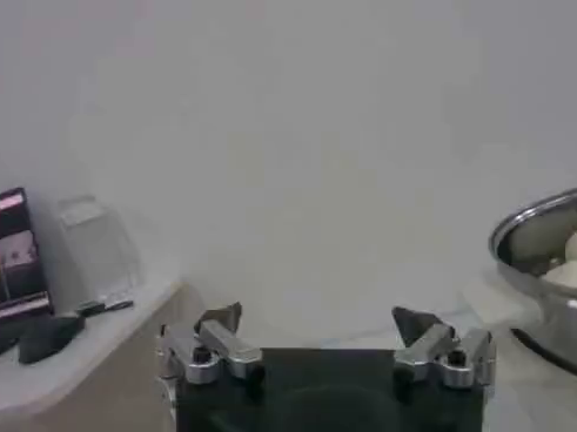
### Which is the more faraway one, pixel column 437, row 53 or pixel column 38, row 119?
Pixel column 38, row 119

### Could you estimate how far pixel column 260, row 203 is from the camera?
71.1 centimetres

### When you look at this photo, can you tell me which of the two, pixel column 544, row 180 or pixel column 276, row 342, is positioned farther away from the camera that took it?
Pixel column 276, row 342

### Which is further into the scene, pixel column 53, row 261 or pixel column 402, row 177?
Pixel column 53, row 261

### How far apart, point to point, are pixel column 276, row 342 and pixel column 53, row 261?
49.1 centimetres

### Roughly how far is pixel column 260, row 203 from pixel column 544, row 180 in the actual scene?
47.9 centimetres

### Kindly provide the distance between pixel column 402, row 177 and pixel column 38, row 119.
69.1 centimetres

